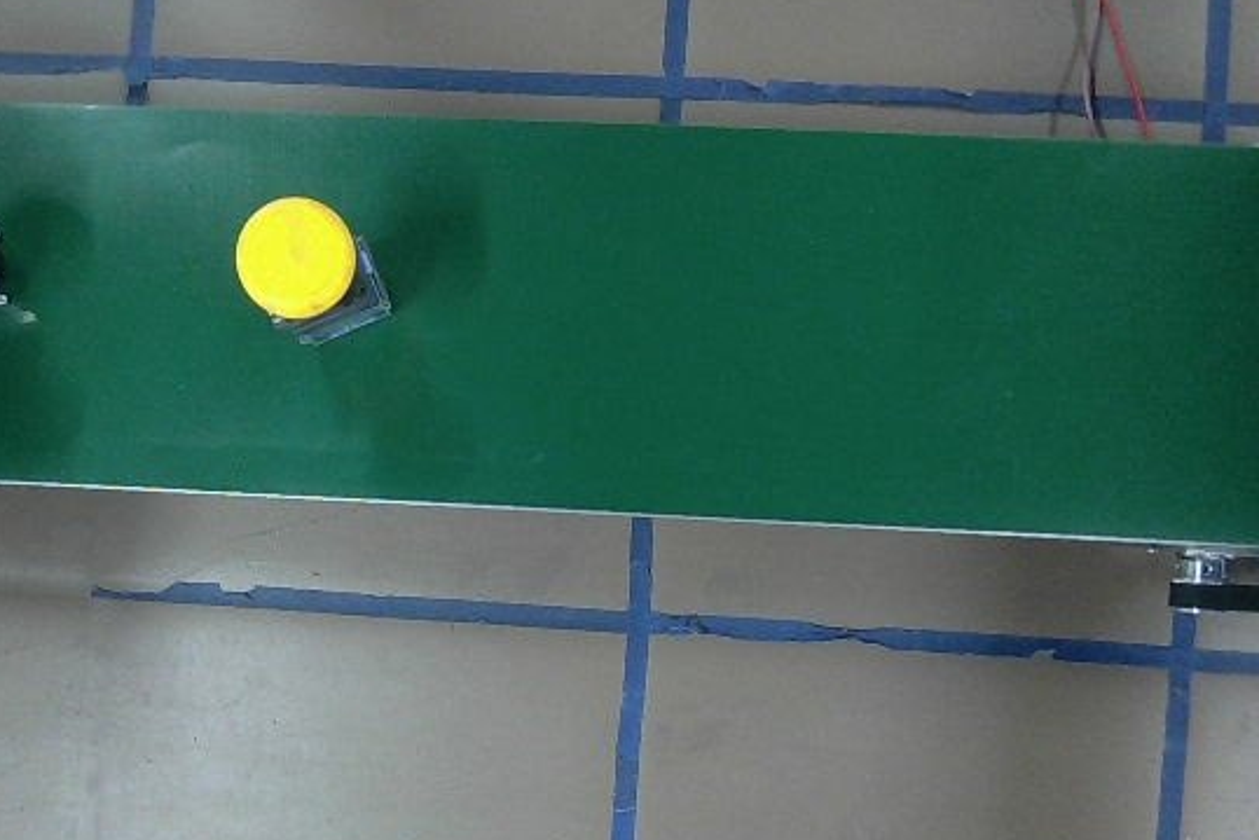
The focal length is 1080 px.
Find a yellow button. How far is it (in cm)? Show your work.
Position in the image: (293, 251)
Opposite edges: (296, 197), (296, 319)
Span in the image = 319 - 197 = 122 px
Physical span ≈ 4.0 cm
Depth = focal length * physical span / span in the image = 1080 * 4.0 / 122 = 35.4 cm
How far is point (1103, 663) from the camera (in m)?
0.471
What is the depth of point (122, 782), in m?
0.495
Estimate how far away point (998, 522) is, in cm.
40.1
